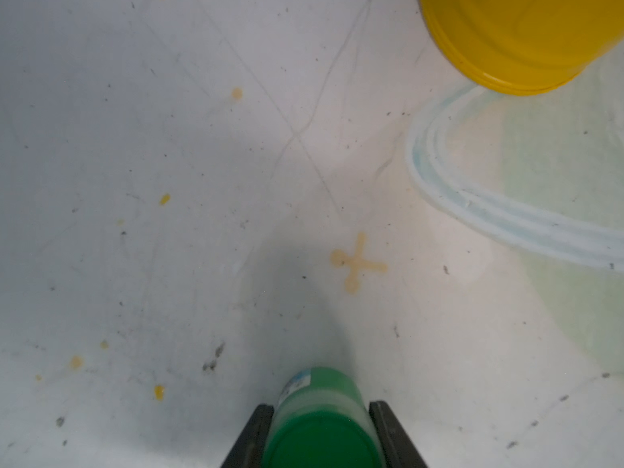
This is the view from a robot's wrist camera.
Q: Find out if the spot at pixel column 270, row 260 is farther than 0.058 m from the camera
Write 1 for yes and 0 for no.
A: 1
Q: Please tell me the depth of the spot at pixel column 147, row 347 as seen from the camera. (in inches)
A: Measured from the camera, the spot at pixel column 147, row 347 is 4.1 in away.
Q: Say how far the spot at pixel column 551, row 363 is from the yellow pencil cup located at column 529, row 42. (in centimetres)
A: Straight-line distance, the spot at pixel column 551, row 363 to the yellow pencil cup located at column 529, row 42: 12.0 cm.
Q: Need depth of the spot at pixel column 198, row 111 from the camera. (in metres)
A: Seen from the camera, the spot at pixel column 198, row 111 lies at a depth of 0.116 m.
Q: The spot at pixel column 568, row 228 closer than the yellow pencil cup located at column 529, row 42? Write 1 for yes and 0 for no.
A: 0
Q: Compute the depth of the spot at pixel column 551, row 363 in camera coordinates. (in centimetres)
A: Seen from the camera, the spot at pixel column 551, row 363 lies at a depth of 11.1 cm.
